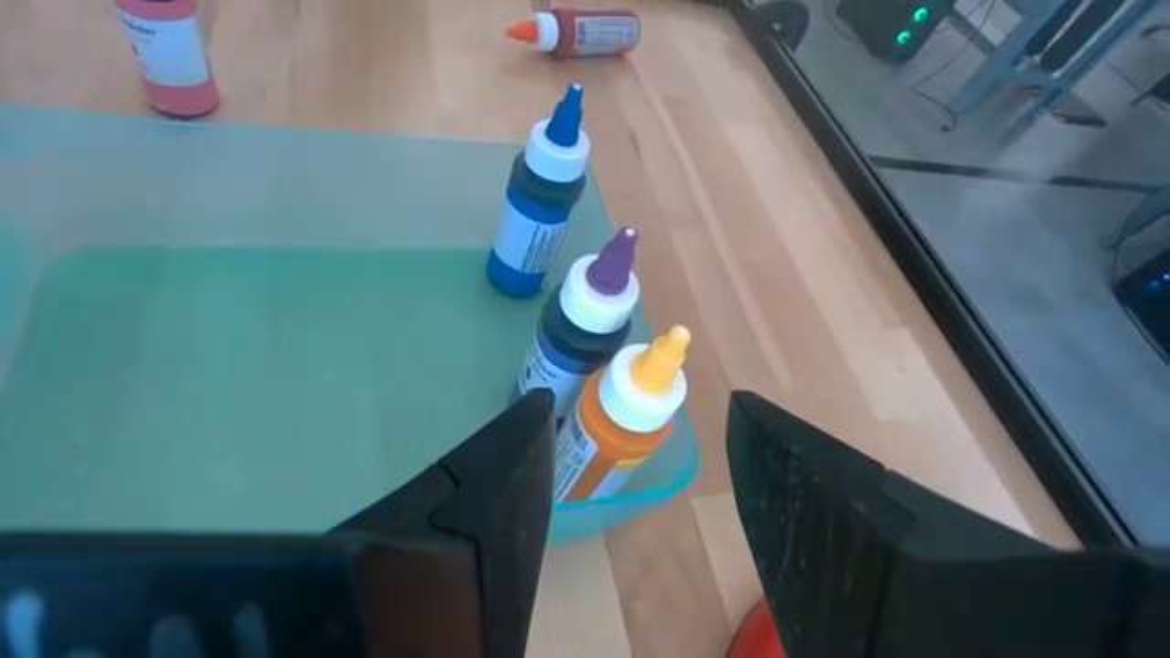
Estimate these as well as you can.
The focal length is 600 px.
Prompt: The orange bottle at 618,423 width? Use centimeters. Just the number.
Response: 3.3

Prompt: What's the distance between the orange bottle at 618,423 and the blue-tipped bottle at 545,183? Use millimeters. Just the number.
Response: 120

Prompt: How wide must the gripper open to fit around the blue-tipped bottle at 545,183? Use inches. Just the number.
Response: 1.3

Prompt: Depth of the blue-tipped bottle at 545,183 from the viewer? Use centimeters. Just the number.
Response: 26.7

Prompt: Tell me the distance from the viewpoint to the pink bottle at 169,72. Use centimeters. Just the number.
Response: 31.1

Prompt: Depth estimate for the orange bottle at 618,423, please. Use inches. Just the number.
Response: 7.9

